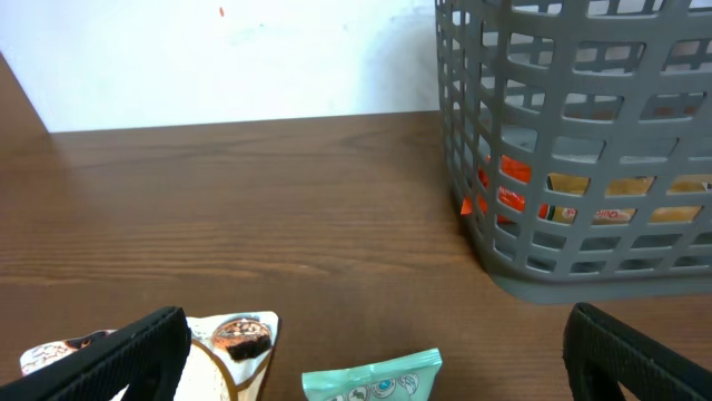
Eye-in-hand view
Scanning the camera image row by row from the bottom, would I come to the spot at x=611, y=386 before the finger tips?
yes

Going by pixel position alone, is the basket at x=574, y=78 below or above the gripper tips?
above

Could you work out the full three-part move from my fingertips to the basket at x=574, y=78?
98 millimeters right, then 51 millimeters up, then 98 millimeters forward

